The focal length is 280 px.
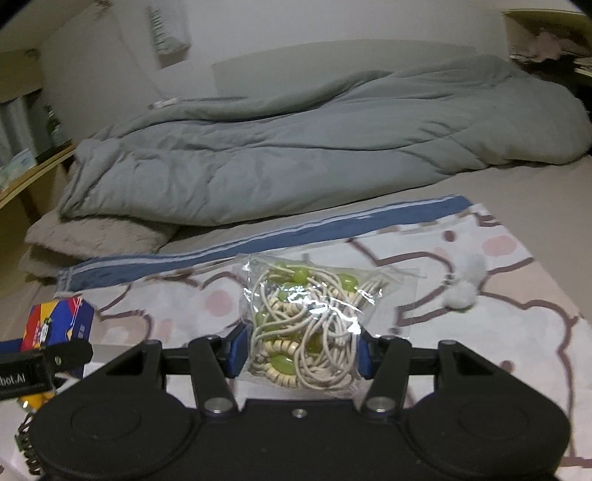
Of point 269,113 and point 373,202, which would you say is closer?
point 373,202

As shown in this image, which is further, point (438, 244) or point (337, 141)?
point (337, 141)

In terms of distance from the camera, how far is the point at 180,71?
0.89m

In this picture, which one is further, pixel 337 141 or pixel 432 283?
pixel 337 141

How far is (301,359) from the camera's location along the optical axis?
0.12 metres

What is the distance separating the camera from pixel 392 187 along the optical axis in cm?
59.8

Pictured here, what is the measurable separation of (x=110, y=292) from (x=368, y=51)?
1.15 metres

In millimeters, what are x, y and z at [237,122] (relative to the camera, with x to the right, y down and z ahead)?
(-183, -369, 798)

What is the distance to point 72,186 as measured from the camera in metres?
0.48

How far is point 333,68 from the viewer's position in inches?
35.85

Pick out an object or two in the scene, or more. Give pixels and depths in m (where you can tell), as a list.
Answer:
- box (54, 324)
- white pompom (463, 285): 0.304 m

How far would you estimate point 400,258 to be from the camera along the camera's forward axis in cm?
40.6

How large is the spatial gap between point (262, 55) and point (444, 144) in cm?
74.0

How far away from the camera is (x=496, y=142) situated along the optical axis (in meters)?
0.57

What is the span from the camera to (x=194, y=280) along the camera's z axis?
0.44m

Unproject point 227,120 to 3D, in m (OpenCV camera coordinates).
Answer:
(-0.212, -0.372, 0.787)

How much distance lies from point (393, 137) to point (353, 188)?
165mm

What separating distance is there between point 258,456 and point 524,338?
14.11 inches
